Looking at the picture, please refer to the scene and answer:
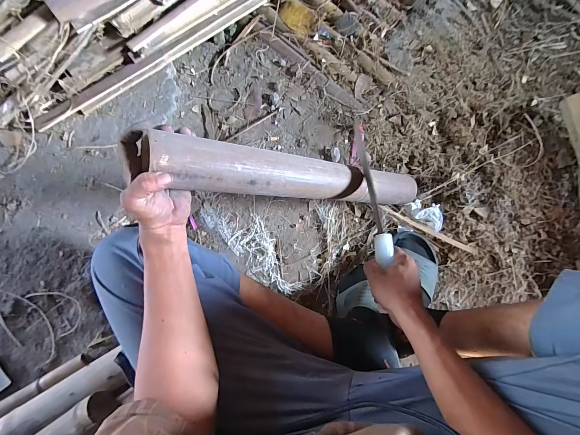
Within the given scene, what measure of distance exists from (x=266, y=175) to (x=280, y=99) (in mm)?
445

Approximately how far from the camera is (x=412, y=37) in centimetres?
84.0

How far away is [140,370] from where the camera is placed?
1.197 ft

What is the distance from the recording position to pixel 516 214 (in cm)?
72.0

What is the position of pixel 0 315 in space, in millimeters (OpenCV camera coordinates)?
(-635, 215, 629)

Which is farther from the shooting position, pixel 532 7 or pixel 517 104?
pixel 532 7

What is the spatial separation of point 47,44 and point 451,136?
1.01m

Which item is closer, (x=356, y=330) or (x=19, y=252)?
(x=356, y=330)

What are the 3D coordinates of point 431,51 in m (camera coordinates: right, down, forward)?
(0.408, -0.481, 0.828)

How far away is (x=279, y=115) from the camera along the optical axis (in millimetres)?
792

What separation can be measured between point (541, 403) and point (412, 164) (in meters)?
0.57

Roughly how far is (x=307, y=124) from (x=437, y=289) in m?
0.54

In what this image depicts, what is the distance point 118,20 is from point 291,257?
2.329 ft

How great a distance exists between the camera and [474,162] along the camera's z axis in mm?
752

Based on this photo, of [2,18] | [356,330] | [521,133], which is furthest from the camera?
[521,133]

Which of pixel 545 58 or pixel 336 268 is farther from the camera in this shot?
pixel 545 58

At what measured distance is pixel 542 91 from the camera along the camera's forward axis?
2.721 feet

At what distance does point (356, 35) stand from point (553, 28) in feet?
2.03

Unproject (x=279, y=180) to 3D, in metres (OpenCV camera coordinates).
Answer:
(-0.017, -0.060, 0.457)

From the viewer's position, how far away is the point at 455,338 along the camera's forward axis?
483mm

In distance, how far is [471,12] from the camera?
0.87m

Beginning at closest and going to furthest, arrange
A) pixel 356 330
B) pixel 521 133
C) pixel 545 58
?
pixel 356 330 < pixel 521 133 < pixel 545 58

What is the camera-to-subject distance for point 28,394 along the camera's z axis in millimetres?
589
